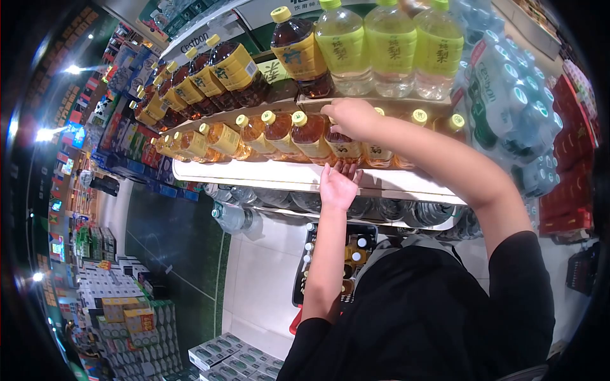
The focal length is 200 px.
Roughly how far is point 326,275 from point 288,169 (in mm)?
361

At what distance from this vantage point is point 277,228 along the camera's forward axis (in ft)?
5.514

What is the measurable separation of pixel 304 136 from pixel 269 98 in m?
0.140

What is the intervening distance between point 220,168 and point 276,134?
406 mm

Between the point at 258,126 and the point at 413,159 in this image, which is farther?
the point at 258,126

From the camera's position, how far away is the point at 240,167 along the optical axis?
0.704m

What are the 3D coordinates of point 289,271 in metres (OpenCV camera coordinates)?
(-0.175, 0.668, 1.569)

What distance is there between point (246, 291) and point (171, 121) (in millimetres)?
1639

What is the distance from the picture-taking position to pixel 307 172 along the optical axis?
23.77 inches

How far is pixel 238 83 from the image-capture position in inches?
14.54

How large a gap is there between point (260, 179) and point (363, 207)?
440 mm

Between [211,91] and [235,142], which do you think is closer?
[211,91]

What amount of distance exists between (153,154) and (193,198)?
687 mm

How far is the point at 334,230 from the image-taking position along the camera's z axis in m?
0.421

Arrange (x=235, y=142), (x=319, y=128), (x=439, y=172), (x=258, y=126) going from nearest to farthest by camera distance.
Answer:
(x=439, y=172) → (x=319, y=128) → (x=258, y=126) → (x=235, y=142)

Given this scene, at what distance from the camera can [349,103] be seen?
0.309m

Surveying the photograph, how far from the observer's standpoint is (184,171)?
0.845m

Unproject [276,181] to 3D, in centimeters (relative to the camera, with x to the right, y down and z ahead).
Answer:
(-10.8, -3.8, 63.6)

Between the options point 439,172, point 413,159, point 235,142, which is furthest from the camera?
point 235,142

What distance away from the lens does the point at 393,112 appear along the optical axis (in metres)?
0.382

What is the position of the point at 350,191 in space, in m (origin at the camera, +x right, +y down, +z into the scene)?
(0.096, -0.003, 0.451)

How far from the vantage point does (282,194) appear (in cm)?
94.4

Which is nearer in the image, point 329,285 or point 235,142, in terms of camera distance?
point 329,285
